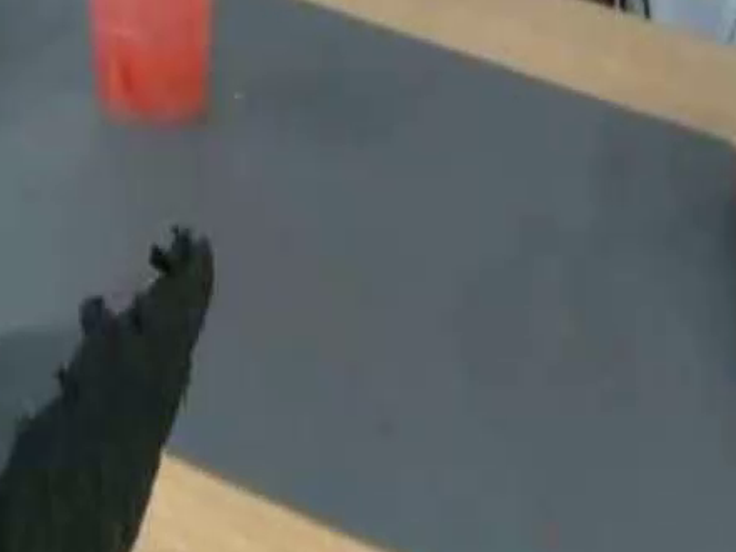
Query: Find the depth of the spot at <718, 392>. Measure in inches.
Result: About 13.2 inches from the camera.
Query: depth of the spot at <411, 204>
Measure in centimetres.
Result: Close to 42.5 centimetres.
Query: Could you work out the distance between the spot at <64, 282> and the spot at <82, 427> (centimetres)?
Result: Somewhere around 26.7 centimetres.
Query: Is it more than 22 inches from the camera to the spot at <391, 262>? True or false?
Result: False.
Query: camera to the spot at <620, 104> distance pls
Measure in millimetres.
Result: Its depth is about 559 millimetres.
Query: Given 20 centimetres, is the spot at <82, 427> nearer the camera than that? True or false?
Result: True.
